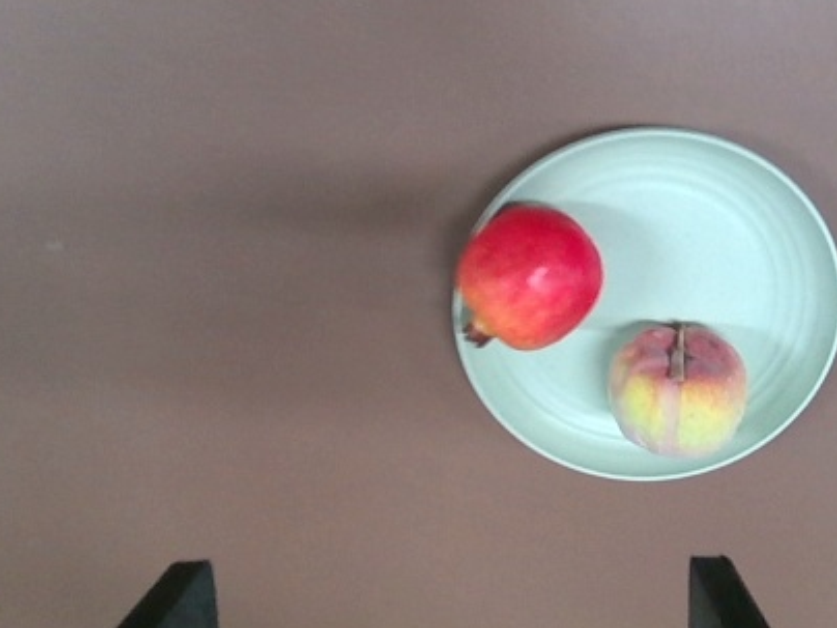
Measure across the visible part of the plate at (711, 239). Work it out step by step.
Actual size ~ 22.4 cm
Opposite edges: (600, 475), (703, 133)
Size in the image = sqrt((703 - 600)**2 + (475 - 133)**2) = 357 px
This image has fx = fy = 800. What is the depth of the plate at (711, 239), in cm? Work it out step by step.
Depth = focal length * actual size / size in the image = 800 * 22.4 / 357 = 50.2 cm
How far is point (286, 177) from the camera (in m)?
0.482
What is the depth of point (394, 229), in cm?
48.9
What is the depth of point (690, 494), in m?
0.543
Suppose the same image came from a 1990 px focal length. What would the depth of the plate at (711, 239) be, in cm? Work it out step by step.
Depth = focal length * actual size / size in the image = 1990 * 22.4 / 357 = 124.9 cm
